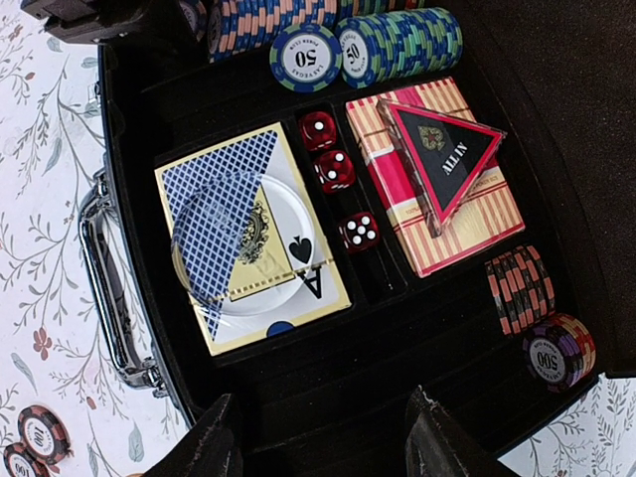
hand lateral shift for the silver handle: left by 89mm
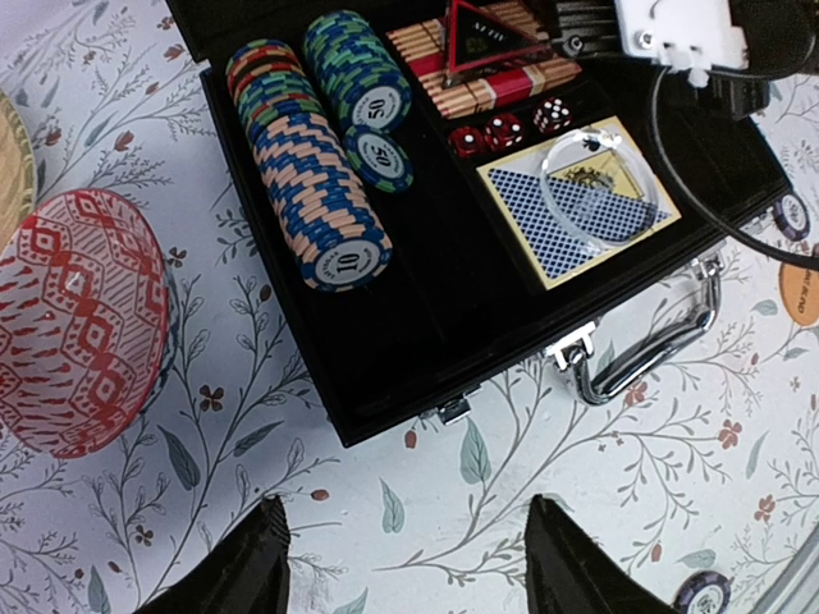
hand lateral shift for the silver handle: right by 70mm
